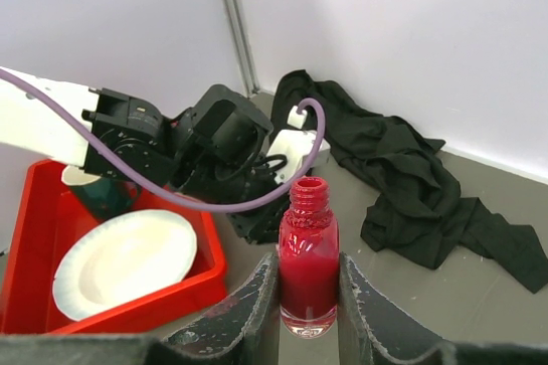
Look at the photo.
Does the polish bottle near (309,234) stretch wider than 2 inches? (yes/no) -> no
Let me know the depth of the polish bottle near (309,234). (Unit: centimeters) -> around 12.4 centimeters
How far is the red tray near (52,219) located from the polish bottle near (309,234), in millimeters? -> around 771 millimeters
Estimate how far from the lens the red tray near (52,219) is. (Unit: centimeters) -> around 71.8 centimeters
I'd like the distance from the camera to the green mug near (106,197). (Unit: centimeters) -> around 66.3 centimeters
